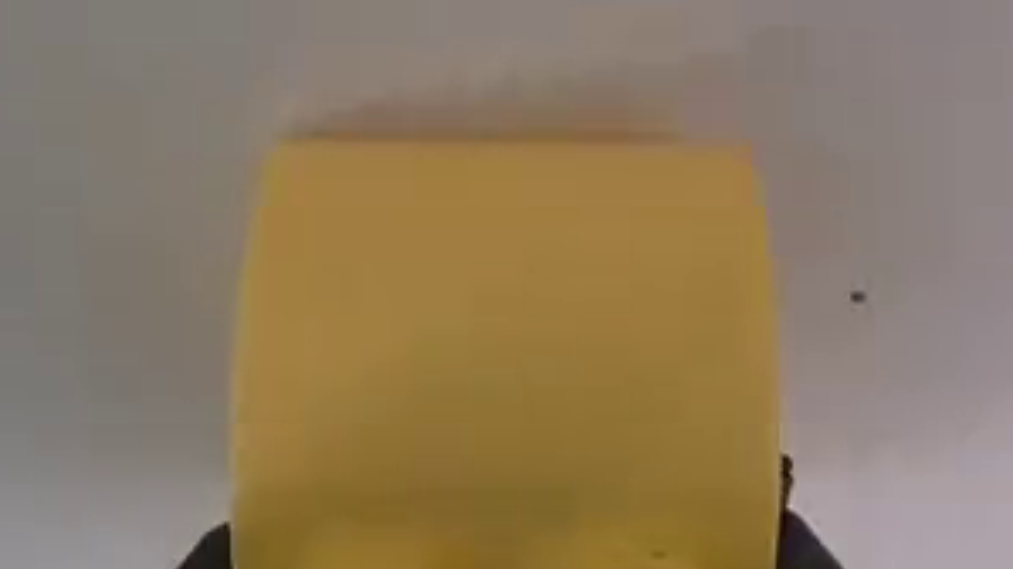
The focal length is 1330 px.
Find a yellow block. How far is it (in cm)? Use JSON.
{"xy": [509, 350], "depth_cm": 8.0}
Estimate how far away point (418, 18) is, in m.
0.087
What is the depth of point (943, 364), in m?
0.116
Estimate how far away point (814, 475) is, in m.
0.122
